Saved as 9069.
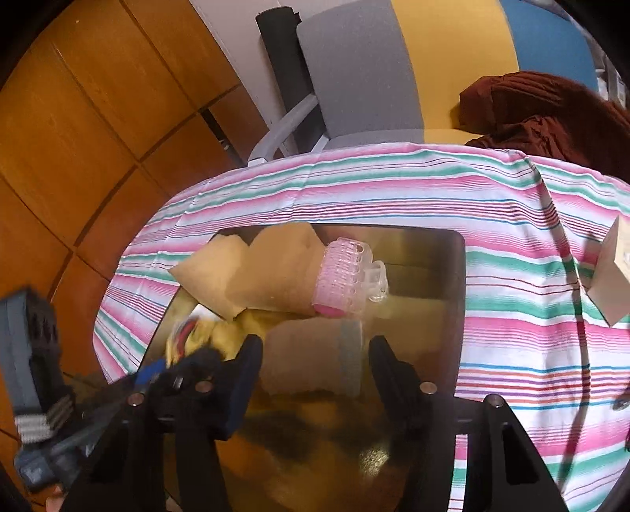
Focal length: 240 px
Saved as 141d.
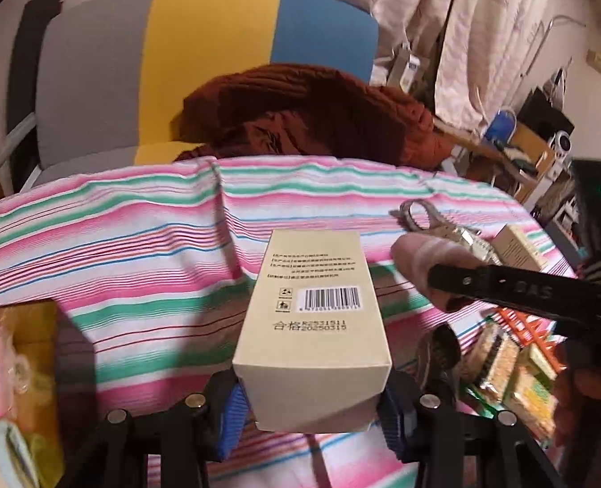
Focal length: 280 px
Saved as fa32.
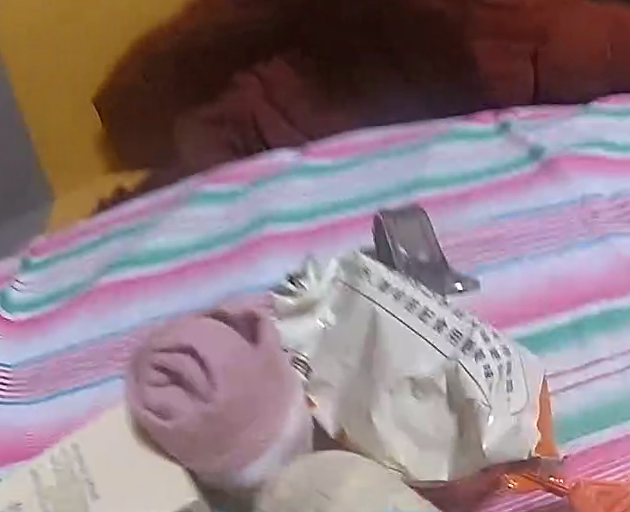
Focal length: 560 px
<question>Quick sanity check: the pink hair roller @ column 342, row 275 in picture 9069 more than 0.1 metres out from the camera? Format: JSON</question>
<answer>{"estimate": true}</answer>
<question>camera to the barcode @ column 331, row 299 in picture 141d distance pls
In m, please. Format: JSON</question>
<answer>{"estimate_m": 0.108}</answer>
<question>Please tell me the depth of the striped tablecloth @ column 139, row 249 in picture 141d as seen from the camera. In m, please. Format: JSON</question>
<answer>{"estimate_m": 0.213}</answer>
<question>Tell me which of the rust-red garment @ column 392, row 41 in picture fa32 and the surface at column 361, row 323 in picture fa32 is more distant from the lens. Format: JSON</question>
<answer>{"estimate": "rust-red garment @ column 392, row 41 in picture fa32"}</answer>
